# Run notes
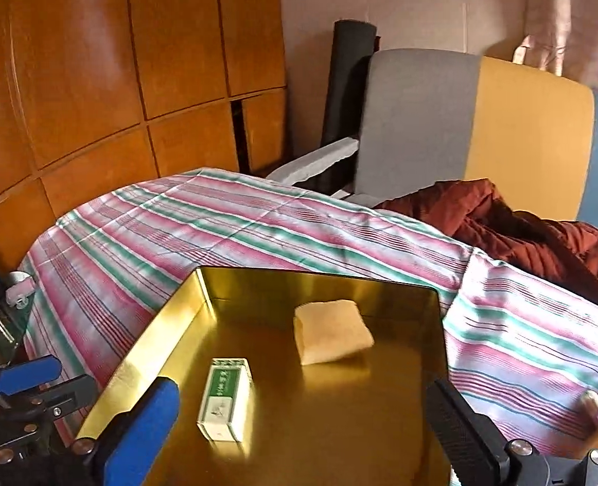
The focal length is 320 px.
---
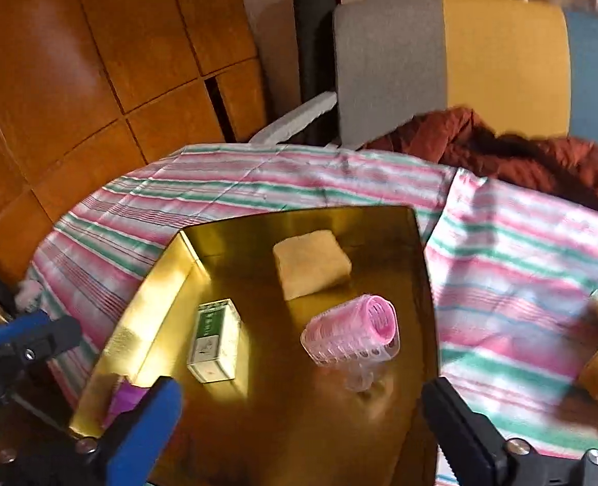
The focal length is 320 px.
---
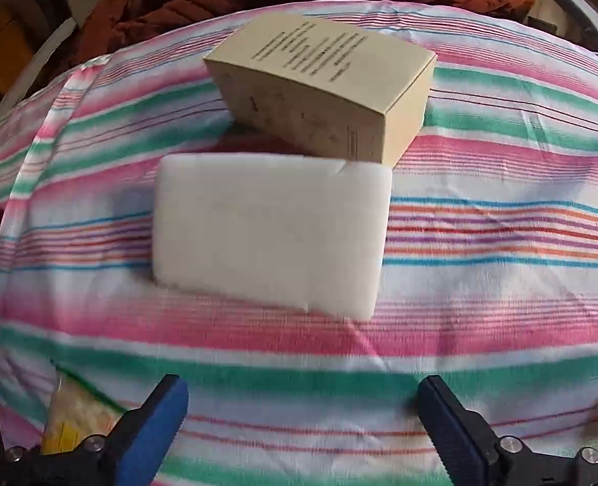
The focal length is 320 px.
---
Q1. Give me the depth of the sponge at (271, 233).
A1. It's 127 millimetres away.

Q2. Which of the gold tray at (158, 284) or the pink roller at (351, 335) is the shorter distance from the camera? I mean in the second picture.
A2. The pink roller, by the look of it.

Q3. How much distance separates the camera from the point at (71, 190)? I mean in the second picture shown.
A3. The point at (71, 190) sits about 763 millimetres away.

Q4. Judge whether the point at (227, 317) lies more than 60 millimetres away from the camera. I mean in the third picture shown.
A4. Yes

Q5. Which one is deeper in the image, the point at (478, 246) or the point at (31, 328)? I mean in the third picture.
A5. The point at (31, 328) is deeper.

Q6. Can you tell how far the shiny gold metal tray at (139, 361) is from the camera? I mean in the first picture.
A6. The shiny gold metal tray at (139, 361) sits about 259 millimetres away.

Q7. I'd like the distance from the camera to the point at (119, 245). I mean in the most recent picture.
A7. 162 millimetres from the camera.

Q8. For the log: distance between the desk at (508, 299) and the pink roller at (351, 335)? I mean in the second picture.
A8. It's about 167 millimetres.

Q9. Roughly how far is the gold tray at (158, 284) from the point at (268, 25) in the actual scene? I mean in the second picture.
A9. It's about 1373 millimetres.

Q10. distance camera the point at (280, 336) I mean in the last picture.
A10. Somewhere near 128 millimetres.

